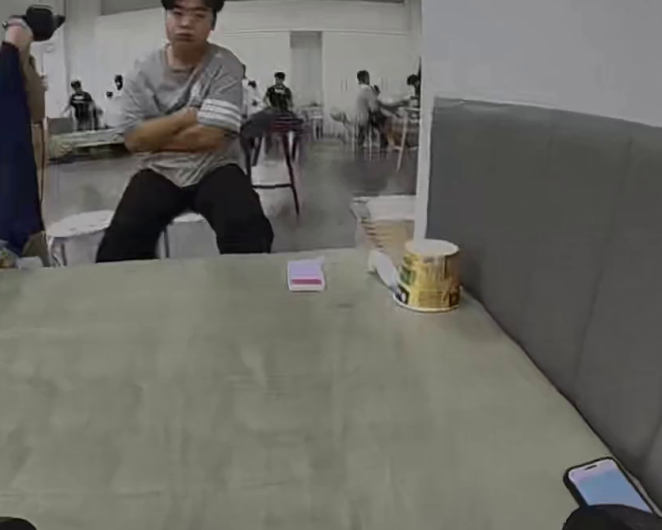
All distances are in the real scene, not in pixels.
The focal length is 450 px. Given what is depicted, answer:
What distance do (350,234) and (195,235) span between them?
168.9 cm

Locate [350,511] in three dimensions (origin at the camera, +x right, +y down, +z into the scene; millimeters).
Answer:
(22, 245, 406)

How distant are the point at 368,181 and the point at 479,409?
465.1 centimetres

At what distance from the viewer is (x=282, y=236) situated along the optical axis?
301.8 cm

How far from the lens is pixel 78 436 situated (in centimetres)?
47.4

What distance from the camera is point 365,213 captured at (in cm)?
326.2

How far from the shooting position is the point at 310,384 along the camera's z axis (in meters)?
0.61

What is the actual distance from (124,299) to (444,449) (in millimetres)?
667

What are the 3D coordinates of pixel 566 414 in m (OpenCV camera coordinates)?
(0.324, 0.197, 0.541)

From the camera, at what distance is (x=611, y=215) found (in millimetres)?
474

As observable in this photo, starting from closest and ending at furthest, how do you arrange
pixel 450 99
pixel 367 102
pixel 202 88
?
pixel 450 99 → pixel 202 88 → pixel 367 102

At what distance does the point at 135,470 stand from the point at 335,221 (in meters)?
3.06

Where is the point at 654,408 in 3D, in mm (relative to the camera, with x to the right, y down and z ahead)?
(359, 149, 399)

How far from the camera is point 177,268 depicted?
1003 millimetres

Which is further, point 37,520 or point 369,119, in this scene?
point 369,119

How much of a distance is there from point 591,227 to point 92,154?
8.19m

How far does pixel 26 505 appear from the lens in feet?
1.19

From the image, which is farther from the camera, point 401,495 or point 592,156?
point 592,156

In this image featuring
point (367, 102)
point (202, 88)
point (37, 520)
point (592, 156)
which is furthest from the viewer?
point (367, 102)

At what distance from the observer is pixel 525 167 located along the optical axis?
0.66 meters

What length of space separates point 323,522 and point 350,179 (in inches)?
189.24

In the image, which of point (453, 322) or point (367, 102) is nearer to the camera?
point (453, 322)

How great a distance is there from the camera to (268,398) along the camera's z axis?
0.57 m
